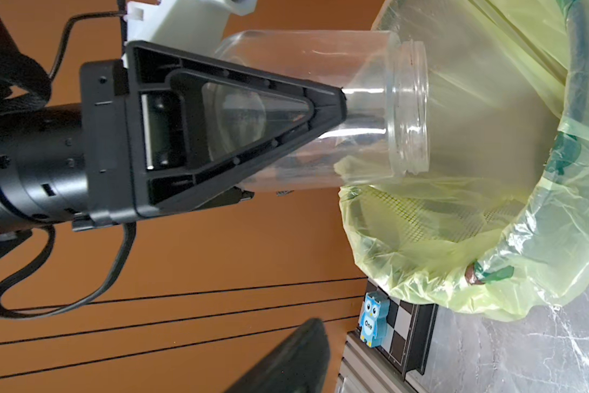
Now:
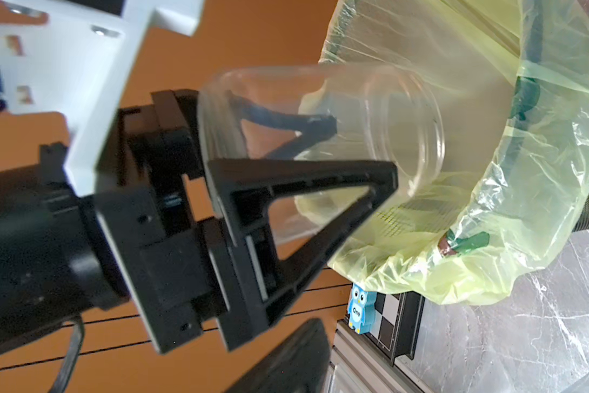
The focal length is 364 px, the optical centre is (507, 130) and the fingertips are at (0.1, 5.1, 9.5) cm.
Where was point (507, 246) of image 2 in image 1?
[529, 279]
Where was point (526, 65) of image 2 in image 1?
[569, 122]
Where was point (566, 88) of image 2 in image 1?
out of view
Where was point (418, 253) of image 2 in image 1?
[445, 276]
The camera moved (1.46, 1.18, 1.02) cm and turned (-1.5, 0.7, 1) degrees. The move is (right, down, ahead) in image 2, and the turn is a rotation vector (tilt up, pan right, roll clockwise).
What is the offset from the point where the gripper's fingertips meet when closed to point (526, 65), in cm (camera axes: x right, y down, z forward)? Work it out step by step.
In image 1: (569, 122)
Lens distortion: small, but non-square pixels can throw off triangulation
Depth ≈ 16.3 cm
Right of the camera ≈ 0.8 cm
Down from the camera ≈ -2.7 cm
From the fingertips = (right, down, depth) - fingertips = (0.8, -2.7, 16.3) - (0.1, 5.1, 9.5) = (0.7, -7.8, 6.8) cm
Would closing now pinch that exact spot? no
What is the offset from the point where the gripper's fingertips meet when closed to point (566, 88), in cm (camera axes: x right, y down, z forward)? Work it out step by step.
In image 1: out of view, so can't triangulate
Depth ≈ 16.4 cm
Right of the camera = (x - centre x) * depth / focal length = (566 - 507) * 16.4 / 364 = 2.7 cm
Down from the camera = (y - centre y) * depth / focal length = (88 - 130) * 16.4 / 364 = -1.9 cm
From the fingertips = (right, down, depth) - fingertips = (2.7, -1.9, 16.4) - (0.1, 5.1, 9.5) = (2.6, -7.0, 6.9) cm
Would closing now pinch that exact spot? no
